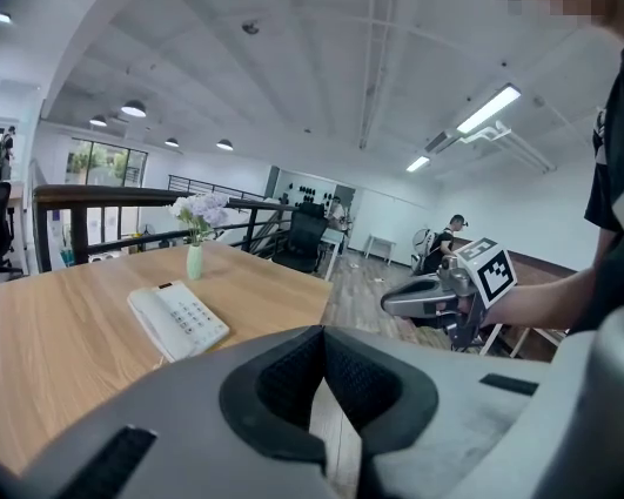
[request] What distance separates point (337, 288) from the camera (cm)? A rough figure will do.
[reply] ~284cm.
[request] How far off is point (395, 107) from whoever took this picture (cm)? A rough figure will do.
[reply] ~264cm.
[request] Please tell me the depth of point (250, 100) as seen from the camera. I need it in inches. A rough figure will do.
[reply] ~145in.
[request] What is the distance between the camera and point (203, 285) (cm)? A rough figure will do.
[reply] ~58cm.
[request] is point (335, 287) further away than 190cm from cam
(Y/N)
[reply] Y.
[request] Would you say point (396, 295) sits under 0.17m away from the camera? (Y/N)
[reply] N.
